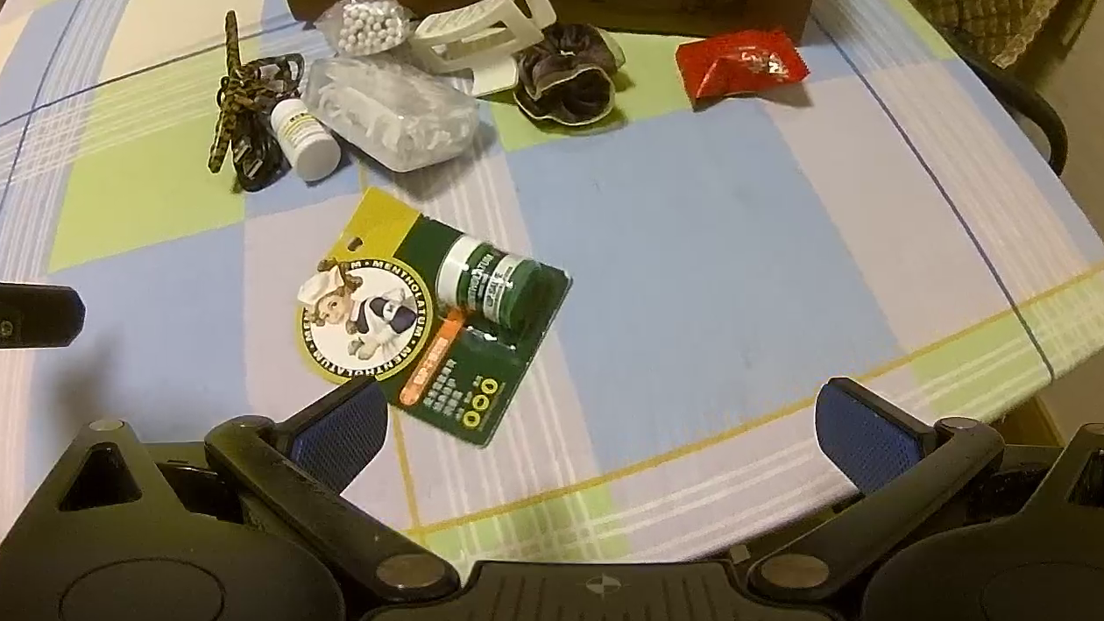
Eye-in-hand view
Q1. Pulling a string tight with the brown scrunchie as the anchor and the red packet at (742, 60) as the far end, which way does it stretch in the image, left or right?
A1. Right.

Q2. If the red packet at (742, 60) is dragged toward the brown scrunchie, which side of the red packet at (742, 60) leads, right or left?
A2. Left.

